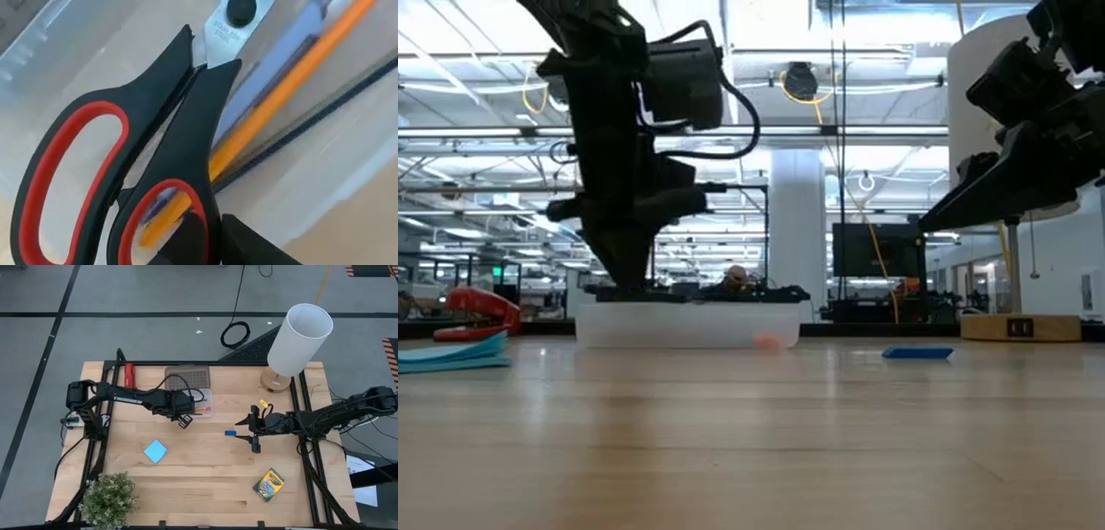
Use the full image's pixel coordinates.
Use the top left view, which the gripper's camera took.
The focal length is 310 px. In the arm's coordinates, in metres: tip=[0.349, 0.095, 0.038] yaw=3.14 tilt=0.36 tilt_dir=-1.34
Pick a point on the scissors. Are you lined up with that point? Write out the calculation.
Scissors: pixel (115, 192)
Where the gripper would land: (213, 214)
Offset right in the image ≈ -0.033 m
Offset up in the image ≈ 0.013 m
Image right, in the arm's axes = (cos(yaw), sin(yaw)) = (cos(3.14), sin(3.14)) = (-1.000, 0.002)
Image up, in the arm's axes = (-sin(yaw), cos(yaw)) = (-0.002, -1.000)
Move = offset right * image right + offset up * image up = -0.033 * (-1.000, 0.002) + 0.013 * (-0.002, -1.000) = (0.033, -0.013) m
New position = tip + move = (0.349, 0.095) + (0.033, -0.013) = (0.382, 0.082) m
Distance to move = sqrt(0.033^2 + (-0.013)^2) = 0.035 m
Lined up (within 0.02 m)? 0.035 >= 0.02, so no
